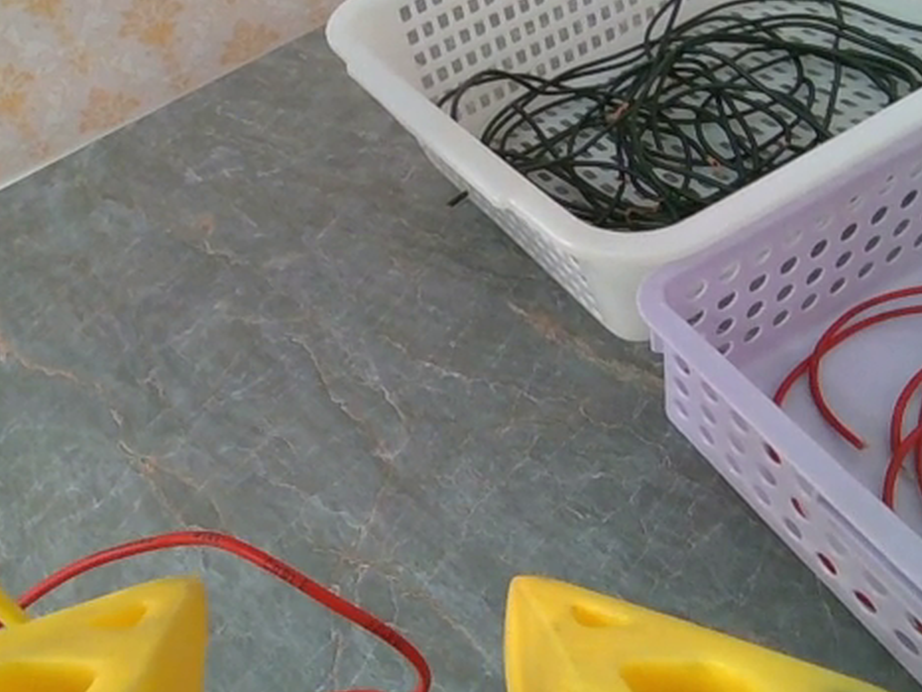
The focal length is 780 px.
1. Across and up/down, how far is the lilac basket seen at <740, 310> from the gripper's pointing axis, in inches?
right by 6.0 in, down by 2.2 in
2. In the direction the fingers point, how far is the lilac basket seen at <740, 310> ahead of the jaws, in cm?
20.8 cm
